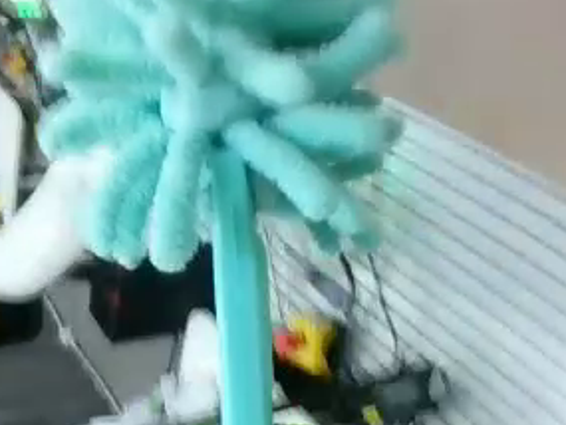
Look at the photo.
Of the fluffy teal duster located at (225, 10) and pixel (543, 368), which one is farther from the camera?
Pixel (543, 368)
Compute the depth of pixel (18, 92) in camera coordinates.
92.1 in
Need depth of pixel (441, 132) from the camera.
37.6 in
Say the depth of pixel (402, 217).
40.3 in
